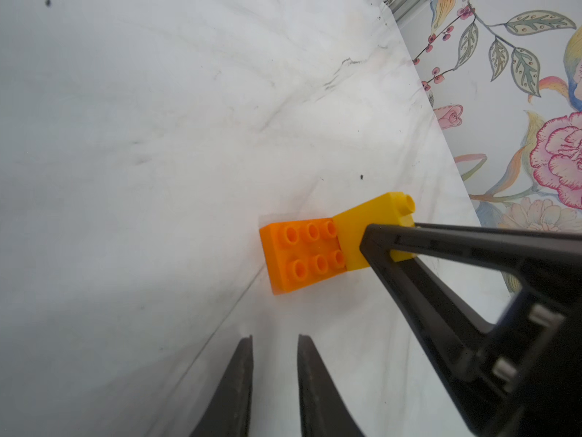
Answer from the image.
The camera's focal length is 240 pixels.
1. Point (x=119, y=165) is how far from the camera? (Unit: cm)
Measured from the camera, point (x=119, y=165) is 8.8cm away.
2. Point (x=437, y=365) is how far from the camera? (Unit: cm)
Measured from the camera, point (x=437, y=365) is 9.7cm away.
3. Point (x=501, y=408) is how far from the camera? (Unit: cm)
Measured from the camera, point (x=501, y=408) is 7.5cm away.
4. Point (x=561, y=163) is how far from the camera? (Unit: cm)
Measured from the camera, point (x=561, y=163) is 43.2cm away.
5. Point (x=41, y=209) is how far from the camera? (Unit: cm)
Measured from the camera, point (x=41, y=209) is 7.0cm away.
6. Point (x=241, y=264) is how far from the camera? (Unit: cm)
Measured from the camera, point (x=241, y=264) is 11.2cm away.
